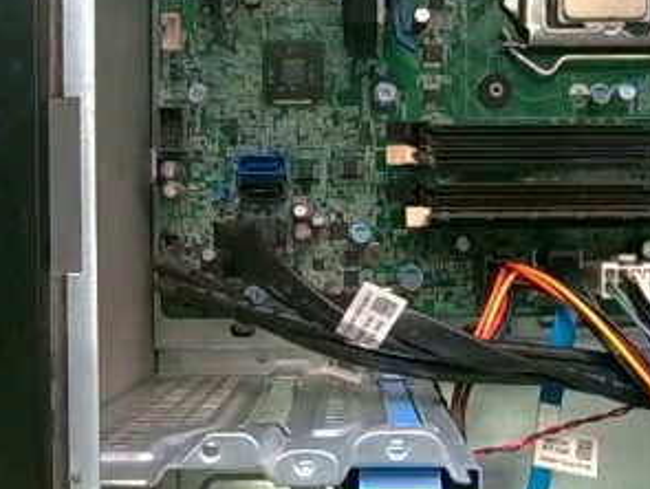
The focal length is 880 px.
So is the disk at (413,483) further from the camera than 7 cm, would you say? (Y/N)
Y
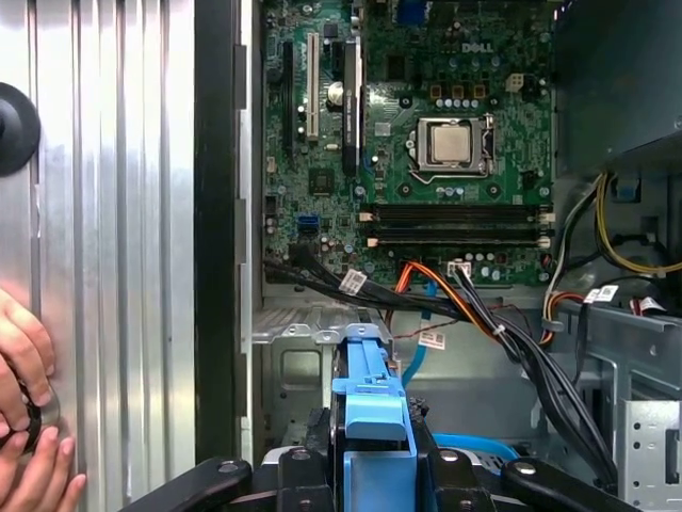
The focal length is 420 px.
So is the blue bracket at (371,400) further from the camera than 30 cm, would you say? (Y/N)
N
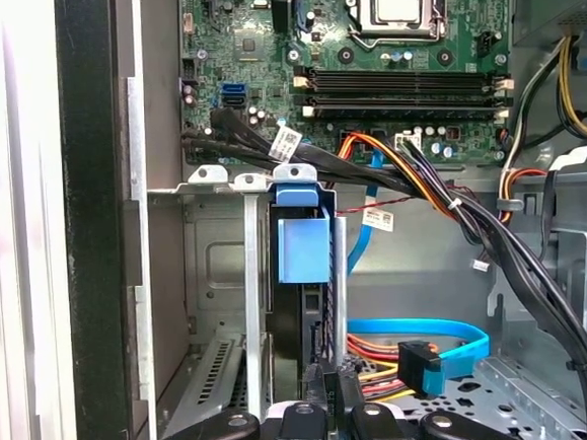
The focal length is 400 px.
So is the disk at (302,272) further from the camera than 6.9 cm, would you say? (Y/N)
Y
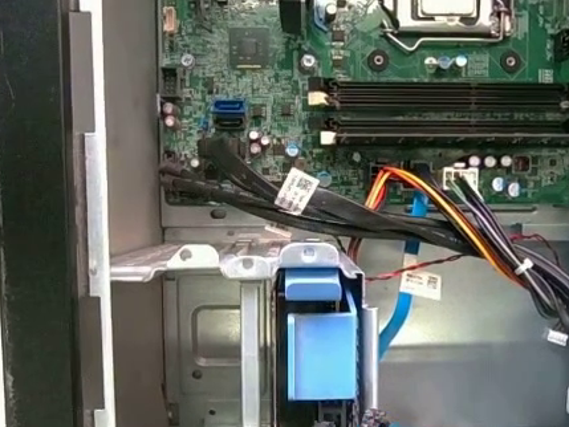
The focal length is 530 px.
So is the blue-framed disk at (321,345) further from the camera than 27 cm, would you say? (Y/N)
N
